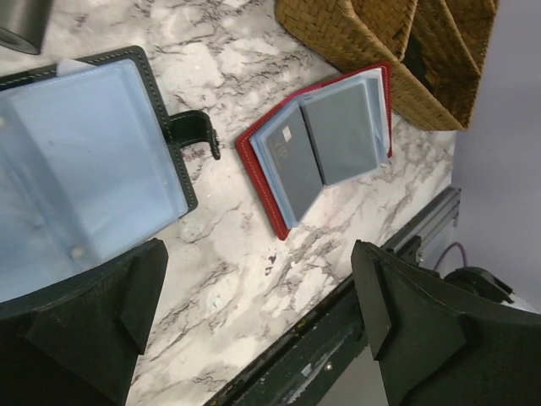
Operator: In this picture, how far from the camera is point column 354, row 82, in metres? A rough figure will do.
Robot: 0.27 metres.
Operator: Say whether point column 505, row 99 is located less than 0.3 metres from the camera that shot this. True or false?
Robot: False.
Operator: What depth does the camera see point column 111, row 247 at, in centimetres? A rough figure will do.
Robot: 19 centimetres.
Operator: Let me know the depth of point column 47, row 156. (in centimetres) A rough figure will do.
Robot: 15 centimetres.
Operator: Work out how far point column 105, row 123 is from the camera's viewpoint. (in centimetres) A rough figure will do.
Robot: 17 centimetres.
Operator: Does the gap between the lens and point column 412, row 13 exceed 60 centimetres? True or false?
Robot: False.
